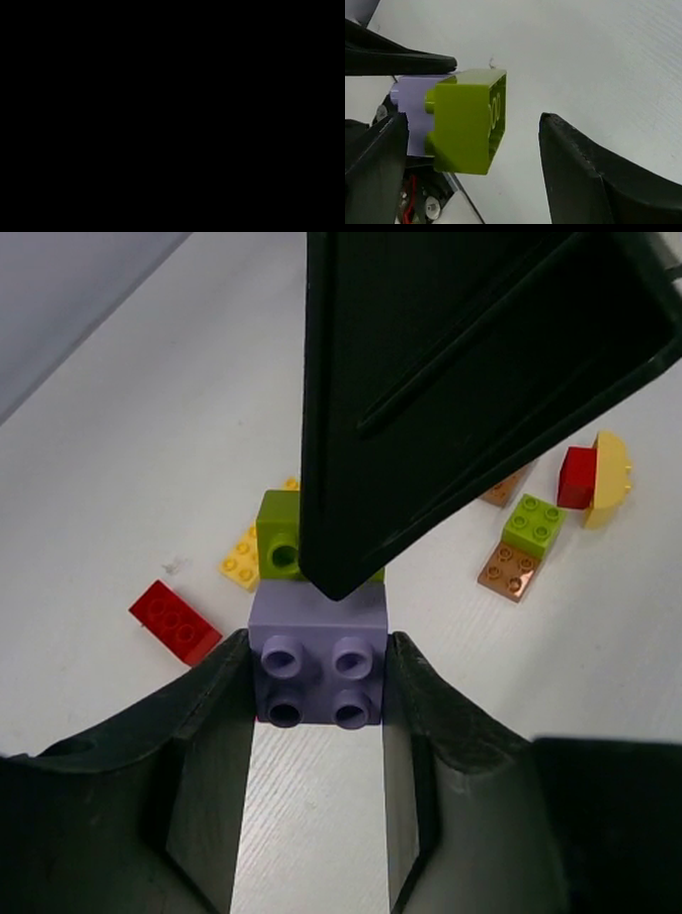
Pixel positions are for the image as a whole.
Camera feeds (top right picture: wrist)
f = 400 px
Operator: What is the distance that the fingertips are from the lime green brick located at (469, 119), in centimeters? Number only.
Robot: 1
